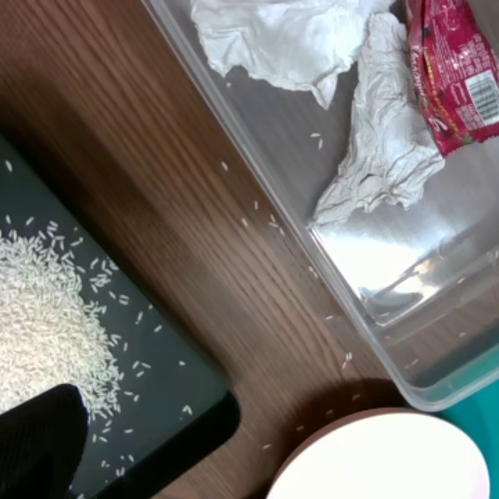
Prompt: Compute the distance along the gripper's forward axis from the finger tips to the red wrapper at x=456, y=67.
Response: Approximately 231 millimetres

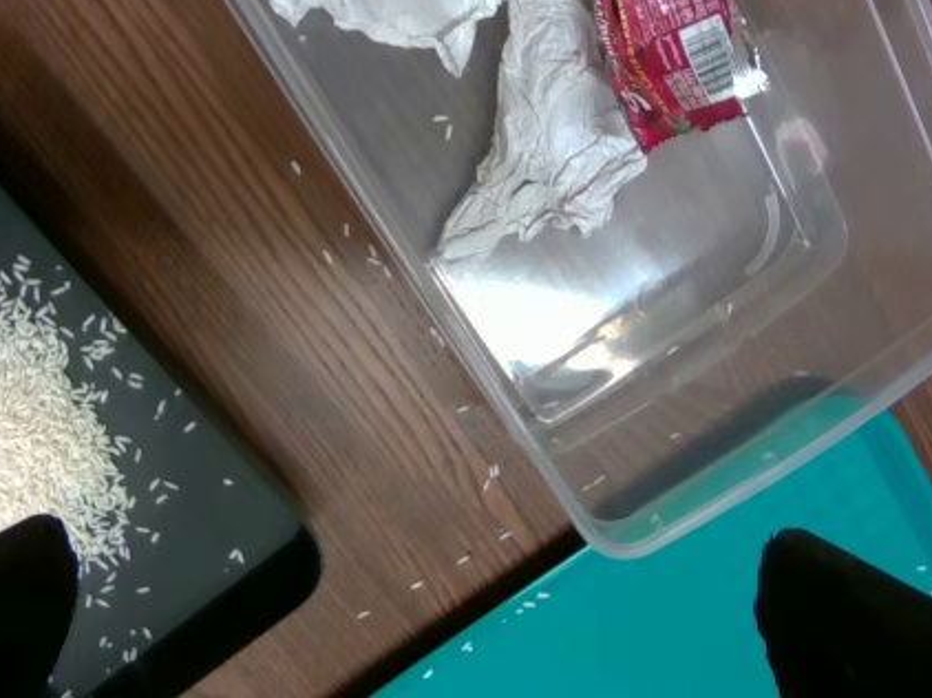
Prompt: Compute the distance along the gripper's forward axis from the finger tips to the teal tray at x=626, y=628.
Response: Approximately 191 millimetres

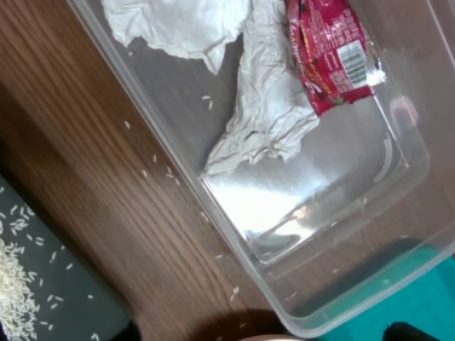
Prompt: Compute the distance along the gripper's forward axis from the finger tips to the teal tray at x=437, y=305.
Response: Approximately 226 millimetres

